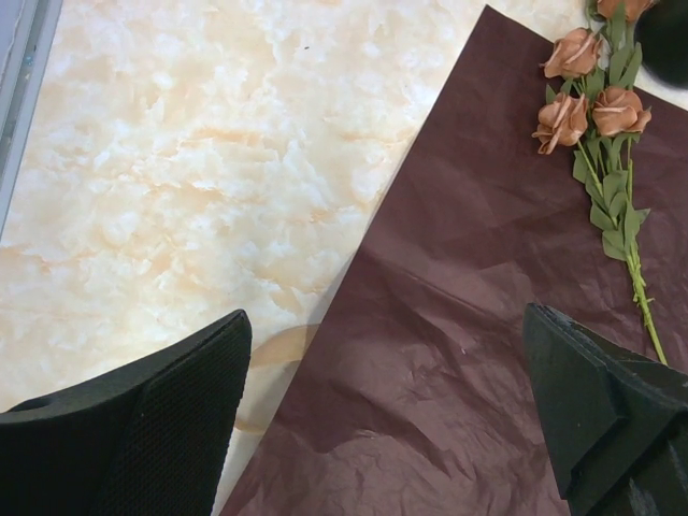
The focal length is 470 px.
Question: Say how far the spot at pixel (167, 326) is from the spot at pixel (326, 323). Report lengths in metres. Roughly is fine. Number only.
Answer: 0.12

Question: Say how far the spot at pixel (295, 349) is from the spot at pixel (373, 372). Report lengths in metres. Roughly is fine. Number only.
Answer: 0.06

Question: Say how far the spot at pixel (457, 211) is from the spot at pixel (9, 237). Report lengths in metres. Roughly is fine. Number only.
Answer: 0.34

